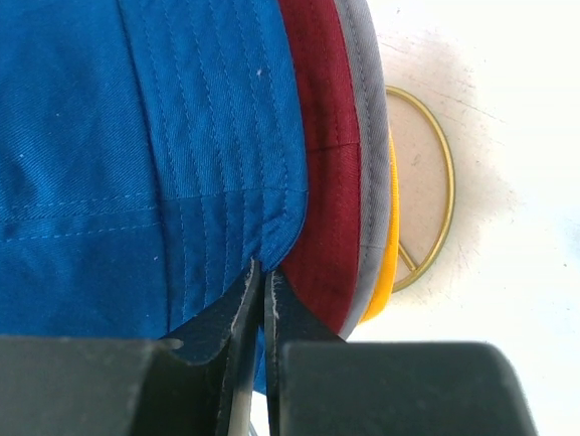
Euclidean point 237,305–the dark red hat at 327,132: 62mm
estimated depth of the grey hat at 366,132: 124mm
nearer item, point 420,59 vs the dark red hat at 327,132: The dark red hat at 327,132
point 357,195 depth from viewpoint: 126mm
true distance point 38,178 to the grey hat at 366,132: 107mm
